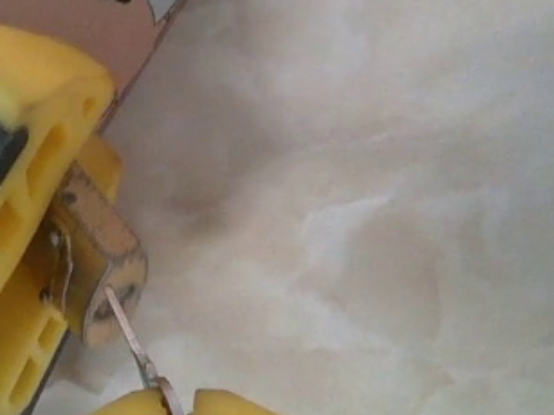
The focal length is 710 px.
I'd like the distance from the camera to the spot at pixel <181, 253>. Report lengths in inches.
Answer:
6.8 inches
depth check: the spot at pixel <277, 358> beyond the spot at pixel <46, 44>? Answer yes or no.
Answer:
yes
From where this photo was taken, how far away is the spot at pixel <437, 390> (inches)?
Answer:
5.2 inches
How distant is the spot at pixel <181, 253> from the spot at pixel <67, 65> (inches)?
Answer:
2.7 inches
how far is the spot at pixel <277, 358> from the spot at pixel <437, 390> in real life
Report lengths in inches.
Answer:
1.4 inches
What distance is the spot at pixel <67, 65> from the camera at (inches)?
Answer:
4.6 inches
Tell me if the spot at pixel <372, 387> is nearer to the camera than 10 inches. Answer yes or no.
Answer:
yes
